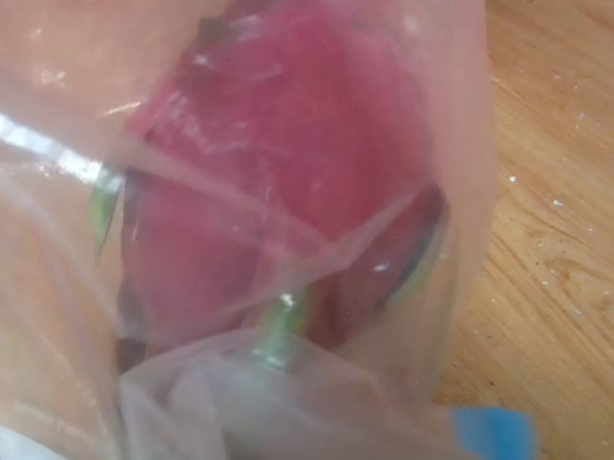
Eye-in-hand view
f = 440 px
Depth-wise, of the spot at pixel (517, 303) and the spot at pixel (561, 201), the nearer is the spot at pixel (517, 303).
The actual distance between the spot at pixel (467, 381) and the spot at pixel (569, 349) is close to 41 millimeters.
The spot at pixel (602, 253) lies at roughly 223 millimeters from the camera.
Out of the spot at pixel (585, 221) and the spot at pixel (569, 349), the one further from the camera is the spot at pixel (585, 221).
